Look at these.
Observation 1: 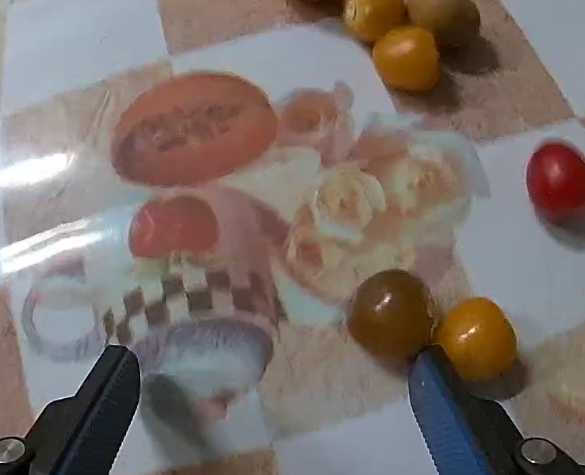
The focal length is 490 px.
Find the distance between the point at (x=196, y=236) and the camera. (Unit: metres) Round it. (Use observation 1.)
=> 0.14
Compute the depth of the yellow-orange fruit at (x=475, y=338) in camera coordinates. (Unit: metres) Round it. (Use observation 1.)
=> 0.11
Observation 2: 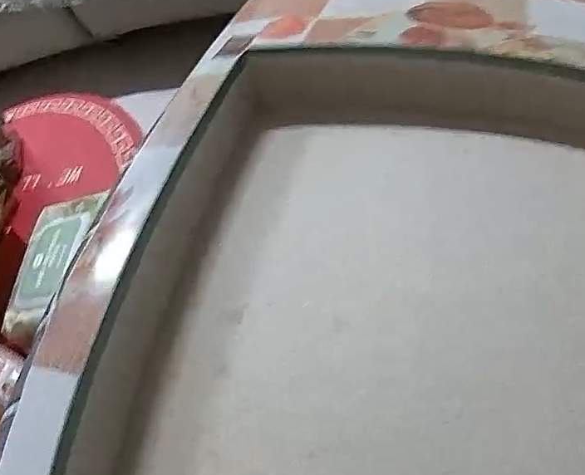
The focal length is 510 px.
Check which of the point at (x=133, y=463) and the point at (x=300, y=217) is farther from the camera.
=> point at (x=300, y=217)
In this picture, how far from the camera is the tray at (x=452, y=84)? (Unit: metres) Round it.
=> 0.23
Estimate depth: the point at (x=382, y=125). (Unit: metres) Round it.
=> 0.24
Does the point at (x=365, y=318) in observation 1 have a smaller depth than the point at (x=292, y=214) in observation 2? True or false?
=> true
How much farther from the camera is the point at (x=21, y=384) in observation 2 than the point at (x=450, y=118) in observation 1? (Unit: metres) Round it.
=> 0.06
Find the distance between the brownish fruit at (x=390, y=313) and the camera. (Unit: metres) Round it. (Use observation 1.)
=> 0.11
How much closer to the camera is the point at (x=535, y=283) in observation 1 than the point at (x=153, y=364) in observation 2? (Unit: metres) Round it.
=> 0.05
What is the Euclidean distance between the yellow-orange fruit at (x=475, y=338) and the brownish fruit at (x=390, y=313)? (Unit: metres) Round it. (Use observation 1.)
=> 0.02
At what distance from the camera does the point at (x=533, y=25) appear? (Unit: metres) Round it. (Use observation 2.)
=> 0.28
